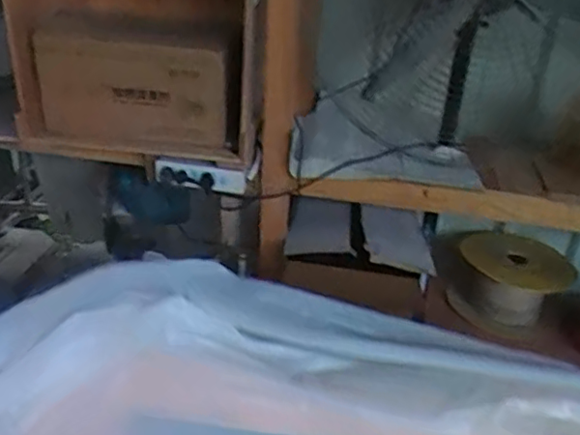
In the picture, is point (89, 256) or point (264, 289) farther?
point (89, 256)

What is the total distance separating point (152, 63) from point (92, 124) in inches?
7.77

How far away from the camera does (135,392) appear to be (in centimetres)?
60.8

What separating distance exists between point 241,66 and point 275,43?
0.088 m

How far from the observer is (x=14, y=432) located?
19.50 inches

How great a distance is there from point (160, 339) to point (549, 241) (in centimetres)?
162.9

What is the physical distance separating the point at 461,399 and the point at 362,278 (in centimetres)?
72.9

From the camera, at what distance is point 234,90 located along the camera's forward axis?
1.334m

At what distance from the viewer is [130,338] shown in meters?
0.595

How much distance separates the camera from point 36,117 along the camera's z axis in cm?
140.4

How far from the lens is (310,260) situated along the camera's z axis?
1397 mm

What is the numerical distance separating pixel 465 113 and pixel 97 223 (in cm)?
135.4

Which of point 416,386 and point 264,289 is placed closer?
point 416,386

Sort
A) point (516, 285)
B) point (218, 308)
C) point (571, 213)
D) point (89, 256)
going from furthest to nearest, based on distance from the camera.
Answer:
point (89, 256) > point (516, 285) > point (571, 213) > point (218, 308)

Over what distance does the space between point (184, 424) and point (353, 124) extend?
0.943 metres

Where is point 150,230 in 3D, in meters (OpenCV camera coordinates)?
(-0.393, 0.037, 1.693)

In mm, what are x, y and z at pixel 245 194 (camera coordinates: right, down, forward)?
(-103, -52, 1373)

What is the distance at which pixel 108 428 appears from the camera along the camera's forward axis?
0.609 m

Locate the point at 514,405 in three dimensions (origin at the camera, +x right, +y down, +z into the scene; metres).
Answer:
(0.223, 0.187, 0.597)

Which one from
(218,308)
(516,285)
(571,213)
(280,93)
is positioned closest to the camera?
(218,308)

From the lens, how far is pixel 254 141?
1.358 meters

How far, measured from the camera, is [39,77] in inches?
54.46

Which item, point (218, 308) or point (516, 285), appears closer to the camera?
point (218, 308)
